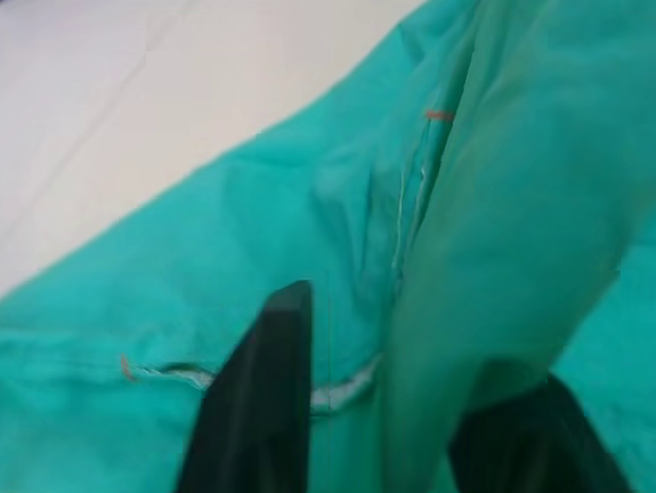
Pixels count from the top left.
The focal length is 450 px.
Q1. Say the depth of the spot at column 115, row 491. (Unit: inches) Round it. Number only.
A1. 4

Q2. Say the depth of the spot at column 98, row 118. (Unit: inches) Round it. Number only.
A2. 10

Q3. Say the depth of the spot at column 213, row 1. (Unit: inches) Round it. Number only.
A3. 12

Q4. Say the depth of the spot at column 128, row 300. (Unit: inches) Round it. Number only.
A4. 6

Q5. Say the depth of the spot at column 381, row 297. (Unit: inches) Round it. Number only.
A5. 5

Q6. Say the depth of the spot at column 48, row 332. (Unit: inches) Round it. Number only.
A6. 5

